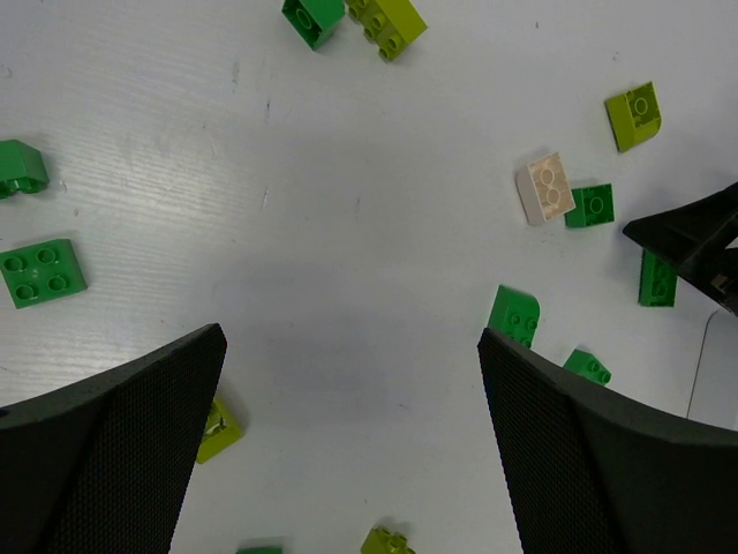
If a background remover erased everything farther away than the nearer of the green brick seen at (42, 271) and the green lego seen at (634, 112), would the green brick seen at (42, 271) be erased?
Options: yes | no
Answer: no
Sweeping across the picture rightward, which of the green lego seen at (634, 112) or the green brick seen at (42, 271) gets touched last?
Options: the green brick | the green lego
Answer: the green lego
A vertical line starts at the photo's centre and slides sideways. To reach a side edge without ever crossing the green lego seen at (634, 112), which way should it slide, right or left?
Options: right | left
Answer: left
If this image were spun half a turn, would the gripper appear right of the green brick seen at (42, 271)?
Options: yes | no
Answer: no
